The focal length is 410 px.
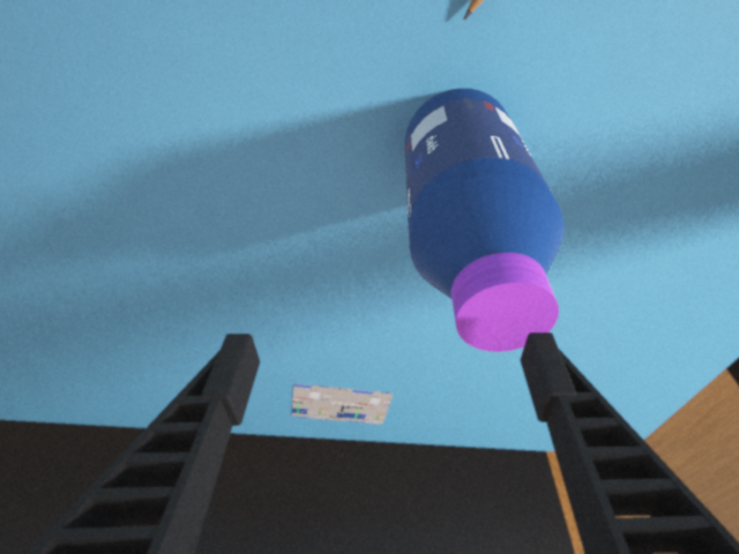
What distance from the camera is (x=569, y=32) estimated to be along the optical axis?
17.1cm

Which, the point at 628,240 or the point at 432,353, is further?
the point at 432,353

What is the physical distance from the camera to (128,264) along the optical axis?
27.3 centimetres

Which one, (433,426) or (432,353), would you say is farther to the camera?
(433,426)

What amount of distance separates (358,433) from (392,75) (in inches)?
13.20

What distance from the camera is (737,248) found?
241mm

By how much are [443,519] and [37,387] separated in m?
0.477

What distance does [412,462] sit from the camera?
1.963 ft

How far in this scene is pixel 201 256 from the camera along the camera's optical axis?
26.6cm

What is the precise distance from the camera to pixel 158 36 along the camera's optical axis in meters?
0.184

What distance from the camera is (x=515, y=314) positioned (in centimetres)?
11.6

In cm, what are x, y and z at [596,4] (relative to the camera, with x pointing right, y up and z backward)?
(9.5, 11.4, -16.3)

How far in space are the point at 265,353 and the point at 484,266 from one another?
0.251 m

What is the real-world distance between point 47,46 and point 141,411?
1.012 feet

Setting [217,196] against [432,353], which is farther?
[432,353]

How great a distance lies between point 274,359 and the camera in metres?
0.335

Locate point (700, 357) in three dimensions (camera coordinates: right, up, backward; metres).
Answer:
(0.272, -0.066, -0.314)
